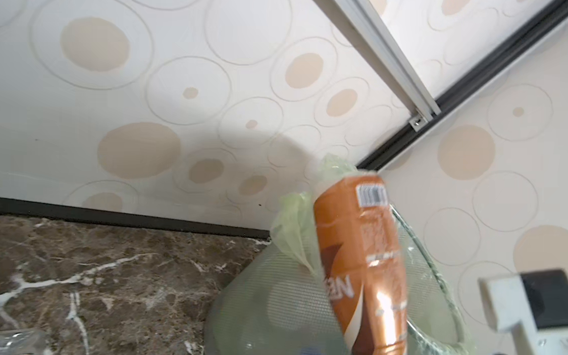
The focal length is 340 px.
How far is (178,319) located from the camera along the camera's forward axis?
1.583ft

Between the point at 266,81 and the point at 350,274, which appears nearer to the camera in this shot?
the point at 350,274

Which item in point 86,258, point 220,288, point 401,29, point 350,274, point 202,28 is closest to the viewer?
point 350,274

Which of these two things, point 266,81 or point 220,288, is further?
point 220,288

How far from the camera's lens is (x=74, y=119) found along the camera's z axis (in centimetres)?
41.2

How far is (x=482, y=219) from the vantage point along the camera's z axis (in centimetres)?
59.9

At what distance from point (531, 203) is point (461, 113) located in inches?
8.14

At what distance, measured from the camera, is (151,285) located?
0.486 metres

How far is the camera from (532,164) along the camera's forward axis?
22.32 inches

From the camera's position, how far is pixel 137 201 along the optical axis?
0.555 metres

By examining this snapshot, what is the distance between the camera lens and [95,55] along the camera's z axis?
36.6cm

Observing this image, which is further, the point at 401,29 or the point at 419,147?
the point at 419,147

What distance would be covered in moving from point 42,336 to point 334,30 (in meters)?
0.446

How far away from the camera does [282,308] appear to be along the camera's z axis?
15.90 inches

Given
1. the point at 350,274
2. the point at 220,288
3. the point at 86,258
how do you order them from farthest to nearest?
the point at 220,288 → the point at 86,258 → the point at 350,274

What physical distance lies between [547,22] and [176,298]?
0.761 m

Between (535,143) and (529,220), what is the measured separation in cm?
13.0

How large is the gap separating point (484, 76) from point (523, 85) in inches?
2.76

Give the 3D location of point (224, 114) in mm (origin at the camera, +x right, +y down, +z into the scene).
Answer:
(-81, -83, 493)

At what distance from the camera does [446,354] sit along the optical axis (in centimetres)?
33.6

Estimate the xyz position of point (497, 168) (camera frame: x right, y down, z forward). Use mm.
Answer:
(401, -16, 600)

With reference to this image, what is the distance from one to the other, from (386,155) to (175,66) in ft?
1.546

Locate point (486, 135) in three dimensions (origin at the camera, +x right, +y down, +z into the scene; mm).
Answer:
(394, -76, 624)
